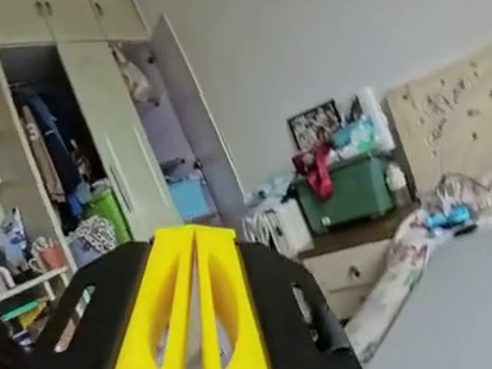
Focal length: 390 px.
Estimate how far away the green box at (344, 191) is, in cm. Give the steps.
Physical span: about 44.5 cm
Opposite edges: (336, 165), (355, 222)
Span in the image = sqrt((355 - 336)^2 + (222 - 165)^2) = 60 px
Distance from the camera = focal length * physical span / span in the image = 390 * 44.5 / 60 = 289.2 cm
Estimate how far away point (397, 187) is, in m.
2.635
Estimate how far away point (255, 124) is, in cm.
326.4
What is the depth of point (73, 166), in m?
3.175
